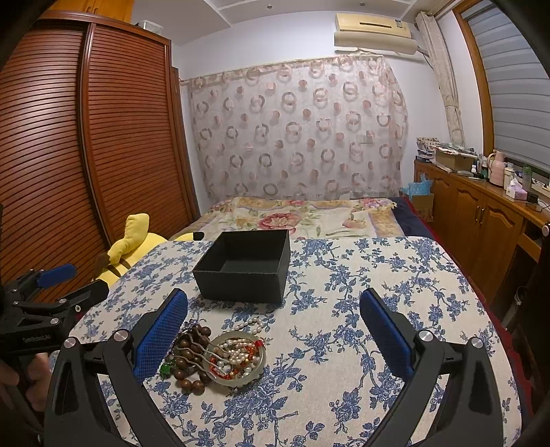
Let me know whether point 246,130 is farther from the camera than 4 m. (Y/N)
N
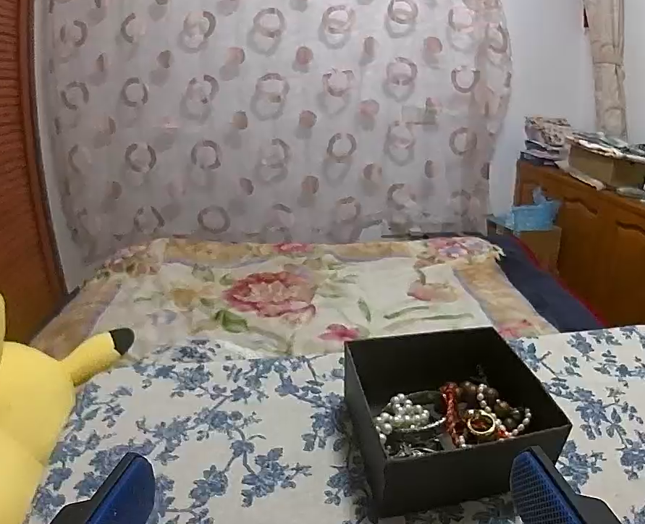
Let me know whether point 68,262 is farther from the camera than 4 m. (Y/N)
N
